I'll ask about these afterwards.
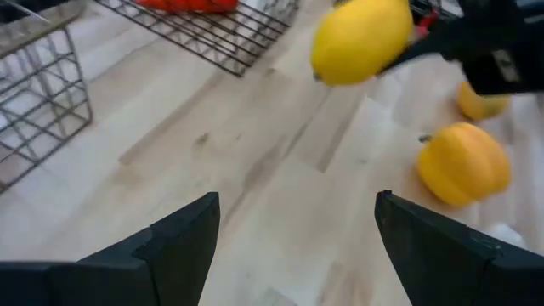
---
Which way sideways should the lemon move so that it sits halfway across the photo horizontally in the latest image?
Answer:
Left.
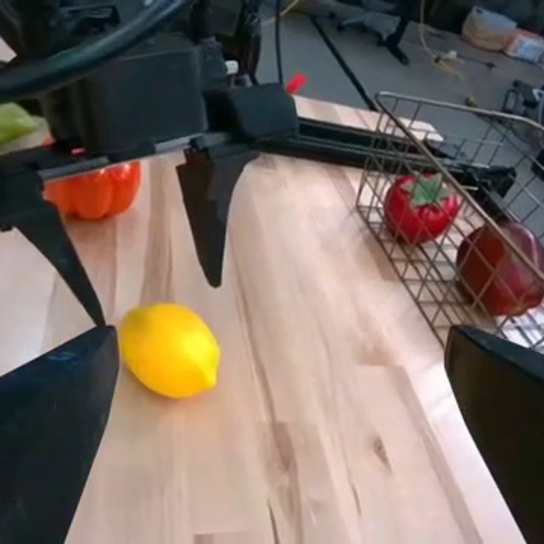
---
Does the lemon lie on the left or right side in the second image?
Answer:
Left.
